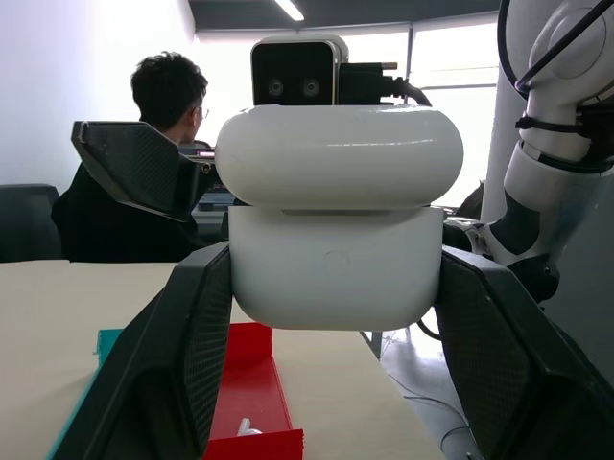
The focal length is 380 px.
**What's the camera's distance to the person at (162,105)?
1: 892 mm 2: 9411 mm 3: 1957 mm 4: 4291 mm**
1: 892 mm

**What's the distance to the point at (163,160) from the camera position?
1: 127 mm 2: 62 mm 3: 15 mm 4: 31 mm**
1: 127 mm

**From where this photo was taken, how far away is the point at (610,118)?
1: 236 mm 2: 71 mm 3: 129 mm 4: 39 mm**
1: 236 mm

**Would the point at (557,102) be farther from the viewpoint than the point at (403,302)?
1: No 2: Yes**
2: Yes

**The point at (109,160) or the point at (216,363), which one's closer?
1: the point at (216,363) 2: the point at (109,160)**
1: the point at (216,363)

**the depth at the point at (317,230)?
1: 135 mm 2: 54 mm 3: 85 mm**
3: 85 mm

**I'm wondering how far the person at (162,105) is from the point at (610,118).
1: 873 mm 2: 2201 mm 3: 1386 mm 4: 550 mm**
1: 873 mm

